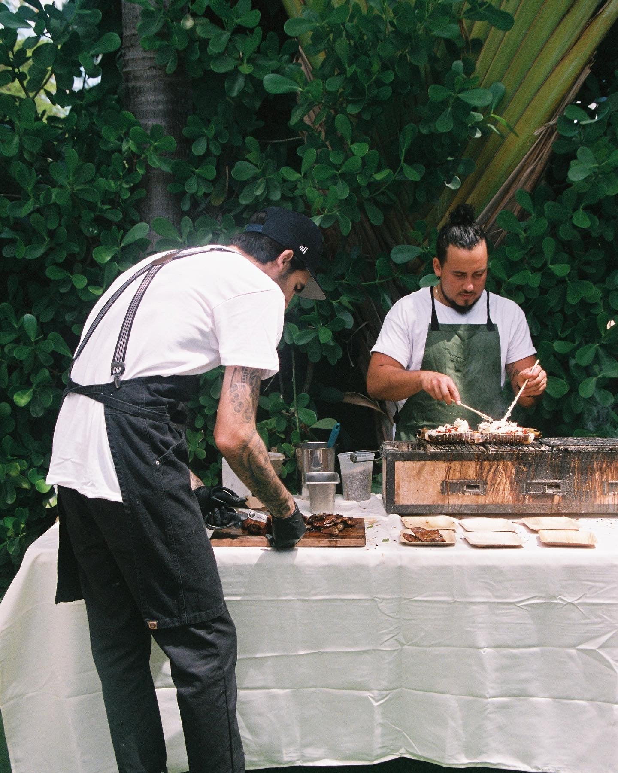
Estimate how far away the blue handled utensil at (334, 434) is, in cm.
247.9
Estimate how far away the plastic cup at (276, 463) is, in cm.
248.8
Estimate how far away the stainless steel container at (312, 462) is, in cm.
243.2
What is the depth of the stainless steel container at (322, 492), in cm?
228.1
